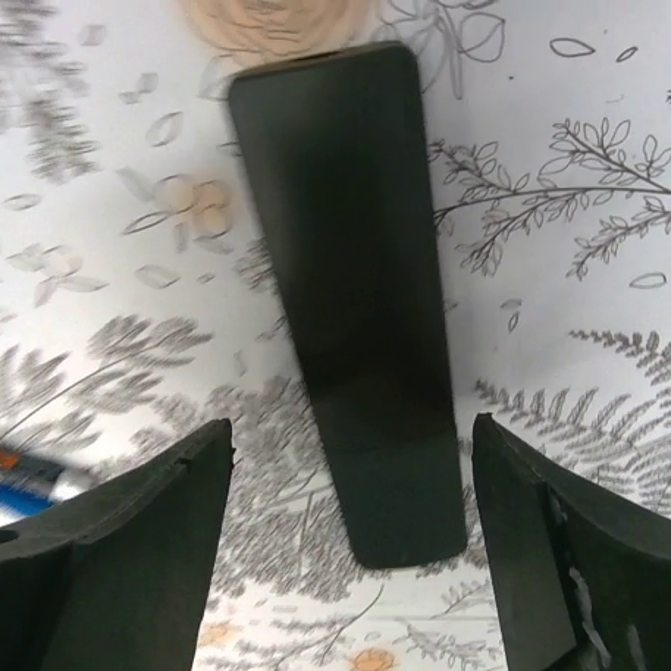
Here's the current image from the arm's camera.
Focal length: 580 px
Could you tell me whether the plain black slim slab located at column 357, row 323 would fit into a gap 2.6 inches wide? Return a boolean. -> true
How far into the scene is the plain black slim slab located at column 357, row 323, counting from the camera? -> about 5.5 inches
